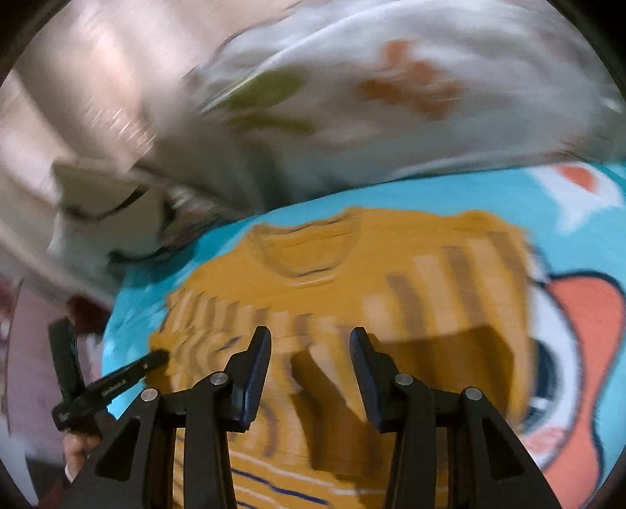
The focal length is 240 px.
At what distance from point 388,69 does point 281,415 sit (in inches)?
11.08

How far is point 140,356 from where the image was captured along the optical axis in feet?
1.06

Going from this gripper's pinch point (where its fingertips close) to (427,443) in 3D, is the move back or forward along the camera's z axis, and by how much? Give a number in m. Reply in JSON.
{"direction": "back", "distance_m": 0.084}

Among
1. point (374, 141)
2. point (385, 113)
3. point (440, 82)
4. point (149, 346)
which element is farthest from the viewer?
point (149, 346)

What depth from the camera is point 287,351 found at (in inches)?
7.62

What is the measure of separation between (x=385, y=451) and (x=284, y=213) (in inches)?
10.46

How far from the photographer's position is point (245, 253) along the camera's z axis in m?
0.27

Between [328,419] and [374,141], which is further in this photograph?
[374,141]

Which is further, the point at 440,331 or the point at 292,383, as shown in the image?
the point at 292,383

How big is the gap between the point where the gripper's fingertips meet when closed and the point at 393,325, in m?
0.07

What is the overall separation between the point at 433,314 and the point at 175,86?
1.082 ft

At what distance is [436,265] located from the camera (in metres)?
0.17

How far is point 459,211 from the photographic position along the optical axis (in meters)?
0.18

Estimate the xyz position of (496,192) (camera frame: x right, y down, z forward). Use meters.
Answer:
(0.180, -0.073, 0.171)

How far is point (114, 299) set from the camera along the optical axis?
1.629 feet

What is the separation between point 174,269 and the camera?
0.37 m

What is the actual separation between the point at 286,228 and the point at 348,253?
88 millimetres

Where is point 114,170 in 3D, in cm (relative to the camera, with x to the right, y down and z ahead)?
(-24.5, -12.3, 20.8)

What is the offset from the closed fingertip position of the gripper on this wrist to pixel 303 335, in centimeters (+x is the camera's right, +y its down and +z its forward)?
(-0.7, 1.9, 6.6)

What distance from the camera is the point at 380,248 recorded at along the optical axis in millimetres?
198

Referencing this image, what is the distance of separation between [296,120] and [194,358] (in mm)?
257

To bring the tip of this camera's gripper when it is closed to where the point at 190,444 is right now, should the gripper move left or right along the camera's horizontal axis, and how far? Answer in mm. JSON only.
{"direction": "left", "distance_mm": 33}

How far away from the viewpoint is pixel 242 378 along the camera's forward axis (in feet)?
0.26

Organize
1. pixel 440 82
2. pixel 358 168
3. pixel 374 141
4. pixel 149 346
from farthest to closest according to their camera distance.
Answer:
1. pixel 149 346
2. pixel 358 168
3. pixel 374 141
4. pixel 440 82

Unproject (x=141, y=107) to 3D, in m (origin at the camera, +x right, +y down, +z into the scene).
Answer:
(-0.211, -0.203, 0.194)

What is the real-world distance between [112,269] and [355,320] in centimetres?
46.9

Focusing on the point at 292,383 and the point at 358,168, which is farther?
the point at 358,168
